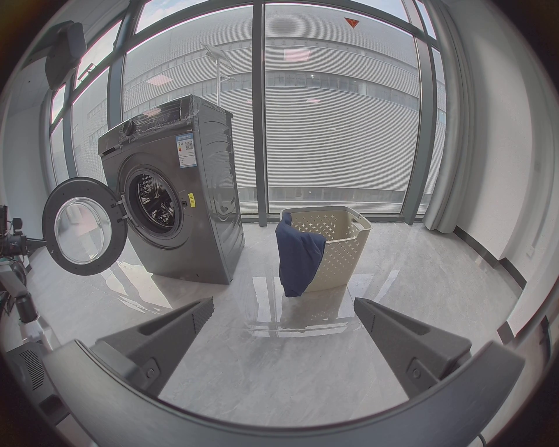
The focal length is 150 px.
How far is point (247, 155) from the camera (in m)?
1.149
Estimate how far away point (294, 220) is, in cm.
76.2
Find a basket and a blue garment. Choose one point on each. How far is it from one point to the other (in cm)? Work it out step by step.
Basket: pixel (340, 244), depth ≈ 56.1 cm
Blue garment: pixel (298, 253), depth ≈ 50.2 cm
Difference across the image ≈ 17.5 cm
Depth difference = 56.1 − 50.2 = 5.9 cm
Straight-line distance = √(difference across the image² + depth difference²) = √(17.5² + 5.9²) = 18.5 cm
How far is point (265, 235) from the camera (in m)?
1.176
